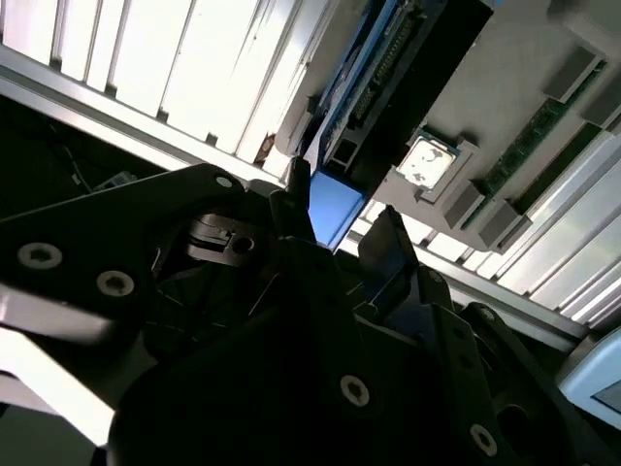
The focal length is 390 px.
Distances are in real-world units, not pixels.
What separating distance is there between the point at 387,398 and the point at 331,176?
82mm

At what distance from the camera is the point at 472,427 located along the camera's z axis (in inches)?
2.70

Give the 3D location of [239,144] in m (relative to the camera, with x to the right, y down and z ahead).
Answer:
(-0.054, -0.067, 0.297)

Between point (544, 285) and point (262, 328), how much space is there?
0.36 m

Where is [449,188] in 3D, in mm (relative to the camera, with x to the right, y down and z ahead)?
(107, -32, 291)

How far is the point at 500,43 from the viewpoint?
0.25 metres

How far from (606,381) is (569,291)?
100 mm

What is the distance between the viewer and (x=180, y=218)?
90 mm

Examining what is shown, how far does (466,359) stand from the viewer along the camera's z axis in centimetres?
8.6

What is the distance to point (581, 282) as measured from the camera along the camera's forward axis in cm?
35.3

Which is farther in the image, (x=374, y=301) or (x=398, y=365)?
(x=374, y=301)

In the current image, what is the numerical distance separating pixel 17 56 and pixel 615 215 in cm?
47.6

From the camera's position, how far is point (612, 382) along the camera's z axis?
0.37m

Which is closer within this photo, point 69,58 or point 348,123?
point 348,123

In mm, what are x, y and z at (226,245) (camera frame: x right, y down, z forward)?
(-23, 4, 105)

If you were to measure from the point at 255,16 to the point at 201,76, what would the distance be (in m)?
0.06

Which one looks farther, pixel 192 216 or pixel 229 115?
pixel 229 115

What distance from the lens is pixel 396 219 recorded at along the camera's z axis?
0.15 meters

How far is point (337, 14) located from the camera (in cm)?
24.5

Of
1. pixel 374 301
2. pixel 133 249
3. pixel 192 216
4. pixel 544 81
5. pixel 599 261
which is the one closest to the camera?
pixel 133 249

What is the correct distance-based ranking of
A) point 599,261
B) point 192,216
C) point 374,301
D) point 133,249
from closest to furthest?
point 133,249, point 192,216, point 374,301, point 599,261

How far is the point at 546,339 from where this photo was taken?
15.40 inches

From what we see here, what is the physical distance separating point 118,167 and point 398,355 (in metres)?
1.28
